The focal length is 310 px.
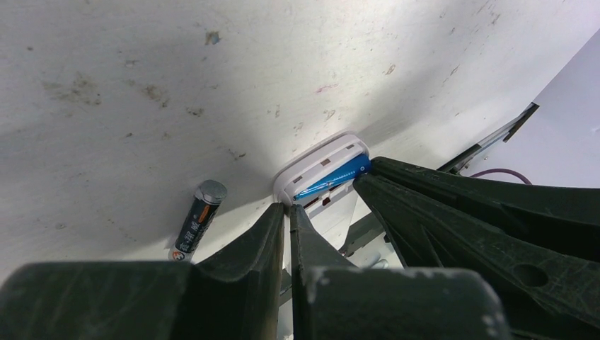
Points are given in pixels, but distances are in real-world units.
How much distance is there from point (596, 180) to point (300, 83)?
2.235ft

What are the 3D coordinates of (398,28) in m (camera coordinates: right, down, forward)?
(0.041, -0.059, 0.123)

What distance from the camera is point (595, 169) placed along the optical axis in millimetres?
535

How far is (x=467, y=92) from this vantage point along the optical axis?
245mm

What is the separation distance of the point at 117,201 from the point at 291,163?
0.247 ft

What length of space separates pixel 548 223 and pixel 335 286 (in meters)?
0.130

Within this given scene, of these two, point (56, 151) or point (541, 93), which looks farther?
point (541, 93)

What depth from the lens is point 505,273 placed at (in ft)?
0.361

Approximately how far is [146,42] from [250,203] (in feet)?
0.307

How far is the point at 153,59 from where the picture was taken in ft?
0.233

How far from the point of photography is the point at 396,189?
0.470 feet

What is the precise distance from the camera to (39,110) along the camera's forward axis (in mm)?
64

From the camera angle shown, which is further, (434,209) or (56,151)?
(434,209)

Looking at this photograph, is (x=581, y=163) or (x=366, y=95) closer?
(x=366, y=95)

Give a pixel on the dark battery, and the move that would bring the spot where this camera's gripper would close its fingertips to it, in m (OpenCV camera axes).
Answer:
(200, 218), offset (-0.032, 0.000, -0.033)

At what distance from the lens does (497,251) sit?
4.55 inches

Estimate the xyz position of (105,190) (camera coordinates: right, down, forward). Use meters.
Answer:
(-0.056, 0.005, 0.089)

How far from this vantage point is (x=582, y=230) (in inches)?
4.45
